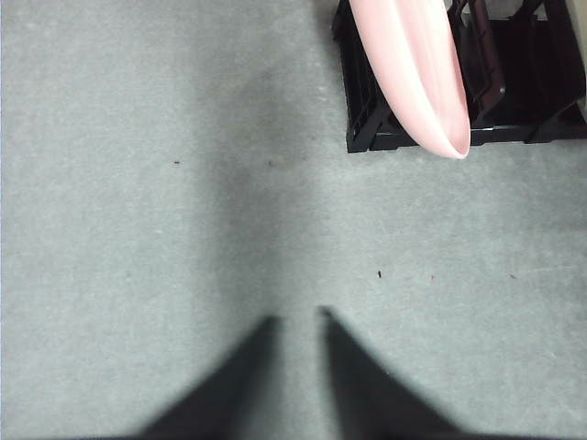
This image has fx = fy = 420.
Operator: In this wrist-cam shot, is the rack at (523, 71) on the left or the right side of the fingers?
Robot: For the rack, it's right.
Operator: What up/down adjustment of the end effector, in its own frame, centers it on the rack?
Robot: Approximately 2.6 inches up.
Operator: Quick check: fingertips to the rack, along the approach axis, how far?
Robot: 10.8 inches or so.
